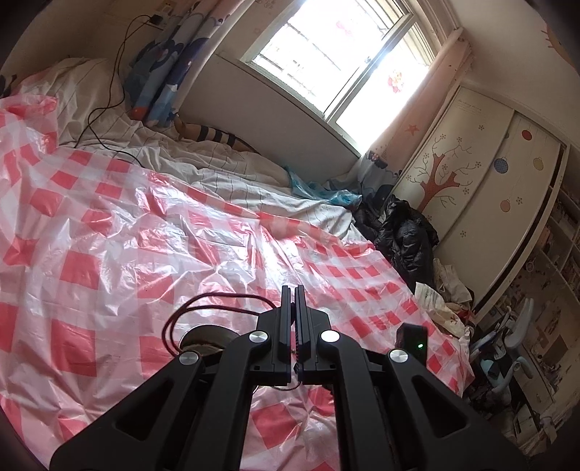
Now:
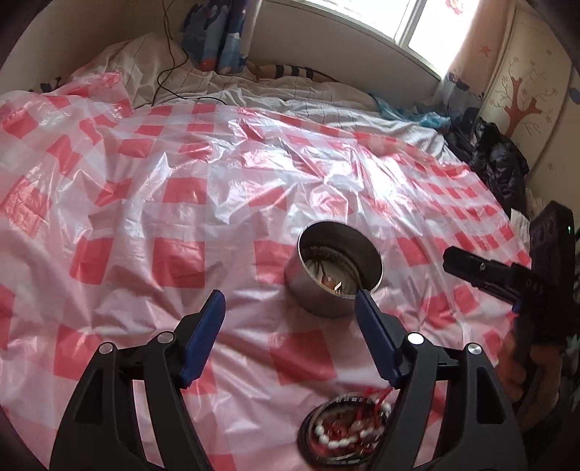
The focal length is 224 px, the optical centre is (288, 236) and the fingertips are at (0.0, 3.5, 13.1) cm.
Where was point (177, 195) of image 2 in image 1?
[73, 273]
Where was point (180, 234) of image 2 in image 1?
[74, 319]
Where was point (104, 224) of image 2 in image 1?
[11, 288]
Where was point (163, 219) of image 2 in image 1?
[59, 299]
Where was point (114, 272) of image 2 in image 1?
[20, 346]
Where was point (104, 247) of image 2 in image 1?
[10, 316]
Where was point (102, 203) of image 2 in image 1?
[10, 262]
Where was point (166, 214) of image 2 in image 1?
[62, 294]
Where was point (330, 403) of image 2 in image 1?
out of view
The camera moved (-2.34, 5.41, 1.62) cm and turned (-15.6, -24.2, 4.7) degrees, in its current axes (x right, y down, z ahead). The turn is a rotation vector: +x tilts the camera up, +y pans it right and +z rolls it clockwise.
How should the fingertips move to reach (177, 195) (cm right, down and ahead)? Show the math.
Same point in image 1: (73, 273)
Lens distortion: too large to triangulate
Depth by eye: about 25.6 cm
Right of the camera: about -14.0 cm
Down from the camera: about -5.1 cm
Offset = (right, down, depth) - fingertips = (-14.0, -5.1, 25.6) - (0.0, 3.5, 13.1) = (-14.0, -8.6, 12.5) cm
Would the fingertips close on that exact spot? no
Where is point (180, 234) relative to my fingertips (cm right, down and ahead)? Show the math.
Same point in image 1: (74, 319)
Lens distortion: too large to triangulate
Depth by eye: about 22.5 cm
Right of the camera: about -11.7 cm
Down from the camera: about -0.2 cm
Offset = (right, down, depth) - fingertips = (-11.7, -0.2, 22.5) - (0.0, 3.5, 13.1) = (-11.7, -3.7, 9.4) cm
Would the fingertips close on that exact spot? no
